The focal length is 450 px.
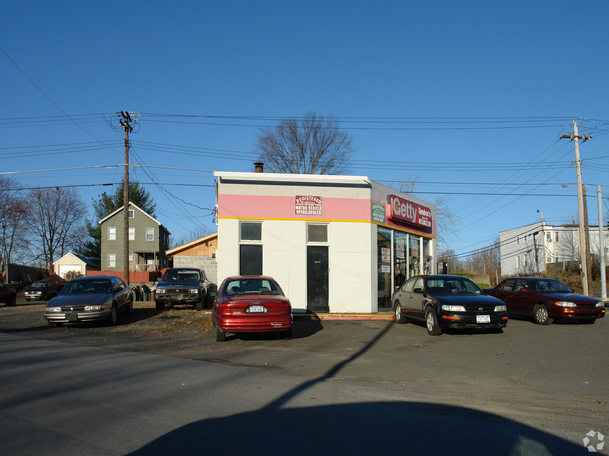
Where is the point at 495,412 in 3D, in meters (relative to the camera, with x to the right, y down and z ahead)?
(2.30, 2.22, 5.46)

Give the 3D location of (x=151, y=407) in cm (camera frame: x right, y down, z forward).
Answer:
(-184, 216, 548)

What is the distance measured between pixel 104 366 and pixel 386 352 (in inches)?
221

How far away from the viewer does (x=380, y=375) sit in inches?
302

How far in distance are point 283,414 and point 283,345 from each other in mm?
5534

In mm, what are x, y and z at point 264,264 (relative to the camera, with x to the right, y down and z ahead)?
(-1430, 1302, 16391)

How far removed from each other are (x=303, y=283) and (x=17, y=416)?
11758mm

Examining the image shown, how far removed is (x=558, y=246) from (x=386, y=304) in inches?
2013

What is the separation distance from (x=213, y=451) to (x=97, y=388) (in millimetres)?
3175

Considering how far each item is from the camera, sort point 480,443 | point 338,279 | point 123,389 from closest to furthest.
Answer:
1. point 480,443
2. point 123,389
3. point 338,279

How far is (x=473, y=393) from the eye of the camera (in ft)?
21.3

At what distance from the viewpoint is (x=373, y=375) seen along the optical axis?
7.66 metres

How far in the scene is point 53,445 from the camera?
13.9 feet

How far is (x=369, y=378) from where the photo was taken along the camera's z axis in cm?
743

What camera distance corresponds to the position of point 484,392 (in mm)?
6586

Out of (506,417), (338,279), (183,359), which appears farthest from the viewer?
(338,279)

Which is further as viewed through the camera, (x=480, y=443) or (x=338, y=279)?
(x=338, y=279)

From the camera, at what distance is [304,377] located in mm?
7348

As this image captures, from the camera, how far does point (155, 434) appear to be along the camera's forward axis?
14.9 feet

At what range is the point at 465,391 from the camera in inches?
261

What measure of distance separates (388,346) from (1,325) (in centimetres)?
1264

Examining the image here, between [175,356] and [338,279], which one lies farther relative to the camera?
[338,279]

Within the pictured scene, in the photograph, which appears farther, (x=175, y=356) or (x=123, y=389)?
(x=175, y=356)
